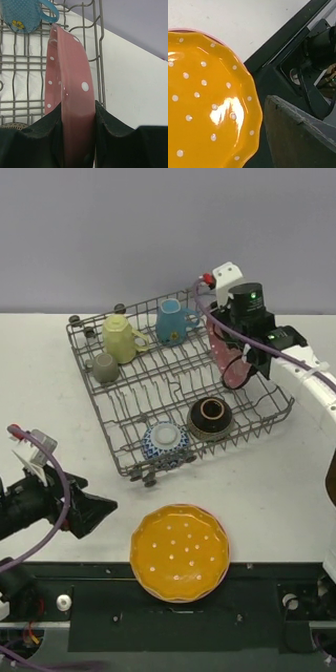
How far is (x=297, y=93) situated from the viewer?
22.21 inches

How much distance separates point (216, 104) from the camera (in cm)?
41.2

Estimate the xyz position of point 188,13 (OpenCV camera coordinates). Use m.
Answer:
(-0.099, -0.110, 0.470)

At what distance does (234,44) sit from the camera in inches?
20.08

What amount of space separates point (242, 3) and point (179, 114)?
260 millimetres

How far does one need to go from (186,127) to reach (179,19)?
0.17 m

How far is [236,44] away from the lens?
1.684ft

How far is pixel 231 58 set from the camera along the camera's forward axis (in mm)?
436

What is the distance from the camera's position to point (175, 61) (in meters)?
0.40

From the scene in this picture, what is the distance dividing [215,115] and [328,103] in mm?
273

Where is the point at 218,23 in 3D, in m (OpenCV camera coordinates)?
(-0.055, -0.098, 0.502)

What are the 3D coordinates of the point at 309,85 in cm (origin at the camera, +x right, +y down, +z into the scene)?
(9.8, 0.2, 58.8)

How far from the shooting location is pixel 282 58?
571mm

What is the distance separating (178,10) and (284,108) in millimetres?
376

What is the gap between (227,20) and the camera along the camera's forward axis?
517 mm

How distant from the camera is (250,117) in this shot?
429 mm

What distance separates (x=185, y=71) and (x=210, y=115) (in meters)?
0.07
